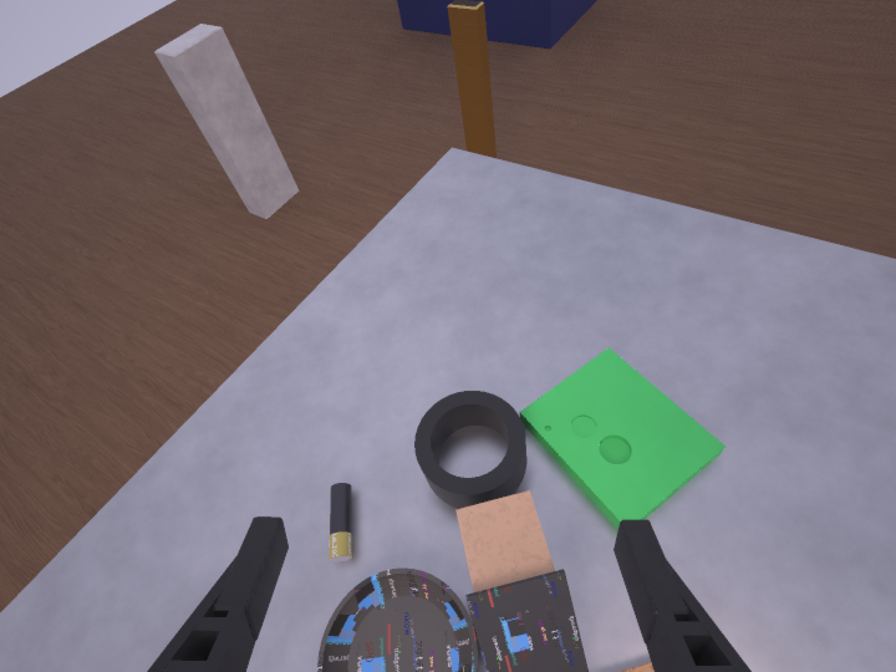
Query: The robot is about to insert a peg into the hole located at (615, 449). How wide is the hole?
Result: Around 3 cm.
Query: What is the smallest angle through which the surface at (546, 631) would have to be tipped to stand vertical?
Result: Around 44 deg.
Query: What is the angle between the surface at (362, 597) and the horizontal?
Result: Around 61 deg.
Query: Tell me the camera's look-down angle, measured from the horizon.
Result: Around 53 deg.
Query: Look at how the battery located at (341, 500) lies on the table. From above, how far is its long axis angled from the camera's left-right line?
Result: Around 83 deg.
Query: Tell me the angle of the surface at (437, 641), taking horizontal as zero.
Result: Around 0 deg.
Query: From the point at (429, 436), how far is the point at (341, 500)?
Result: Around 11 cm.
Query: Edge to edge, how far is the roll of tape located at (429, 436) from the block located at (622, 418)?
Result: Around 1 cm.
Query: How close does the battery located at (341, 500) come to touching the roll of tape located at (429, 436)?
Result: Around 8 cm.
